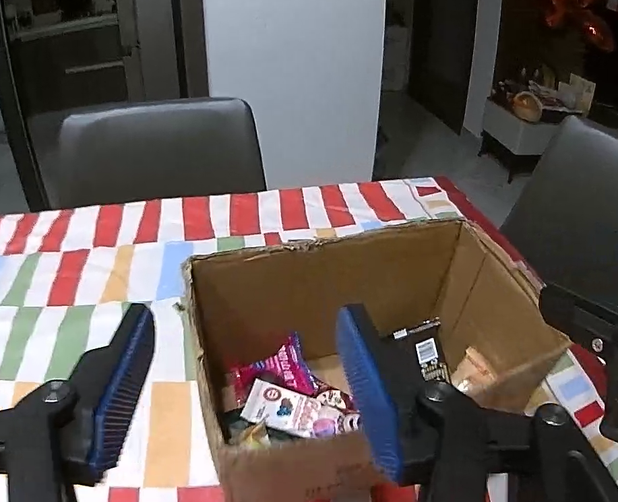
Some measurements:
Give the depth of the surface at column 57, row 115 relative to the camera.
About 2.8 m.
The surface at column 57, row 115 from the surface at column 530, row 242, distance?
The distance is about 3.4 m.
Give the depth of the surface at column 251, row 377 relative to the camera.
Close to 0.3 m.
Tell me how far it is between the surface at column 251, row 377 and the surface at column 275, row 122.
1.2 m or so.
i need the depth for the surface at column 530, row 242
0.8 m.
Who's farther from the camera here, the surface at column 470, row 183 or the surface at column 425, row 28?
The surface at column 425, row 28 is more distant.
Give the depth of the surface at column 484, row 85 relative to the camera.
Roughly 2.3 m from the viewpoint.
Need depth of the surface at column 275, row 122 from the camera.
Approximately 1.4 m.
